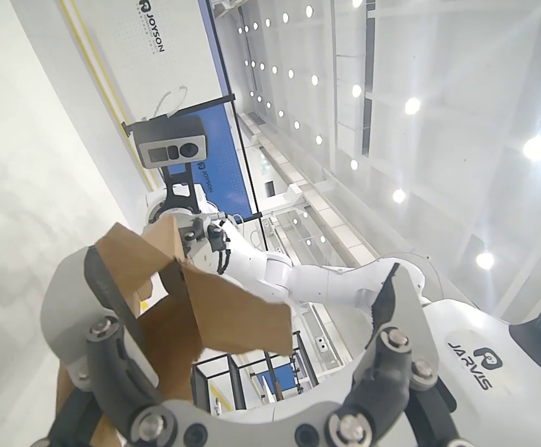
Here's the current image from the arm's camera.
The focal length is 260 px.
Point (418, 243) appears at a camera distance of 512 centimeters.
A straight line from point (502, 28) to point (529, 382) would be 443 centimeters long.
Between point (225, 84) and point (506, 300), the one more in the foreground is point (225, 84).
Looking through the camera, point (343, 48) is about 535 centimeters away.
The camera sees point (502, 28) at a depth of 311 centimeters.
